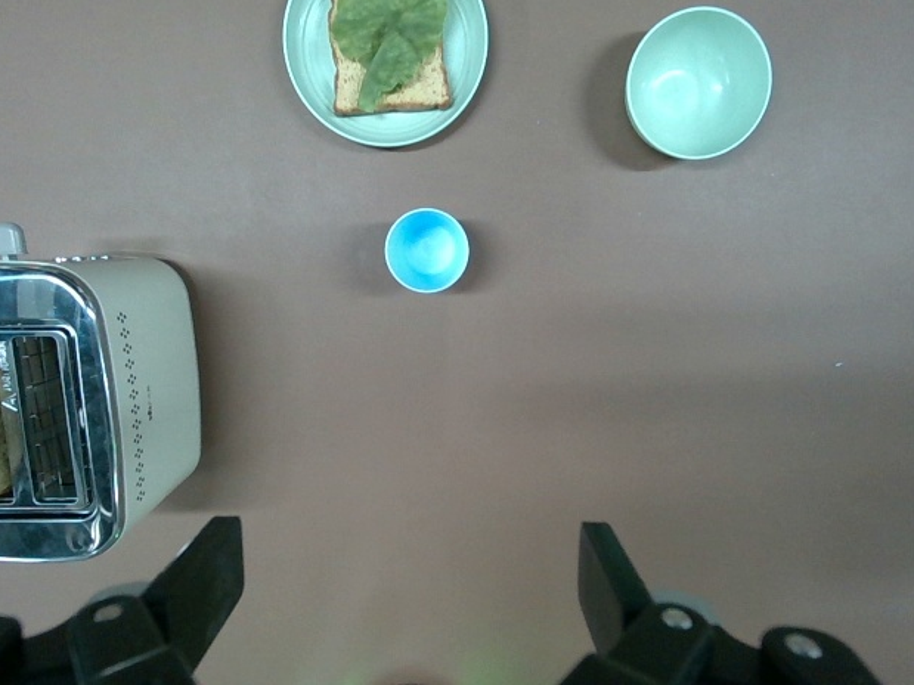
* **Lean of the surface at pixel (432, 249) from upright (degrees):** 82
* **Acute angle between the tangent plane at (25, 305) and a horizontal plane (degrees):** 1
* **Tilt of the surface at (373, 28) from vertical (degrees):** 84
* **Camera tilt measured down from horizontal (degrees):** 80
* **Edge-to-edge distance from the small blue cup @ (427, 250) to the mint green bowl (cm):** 18.9
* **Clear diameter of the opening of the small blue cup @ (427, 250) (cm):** 7.3
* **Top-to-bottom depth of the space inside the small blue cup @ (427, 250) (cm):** 4.8
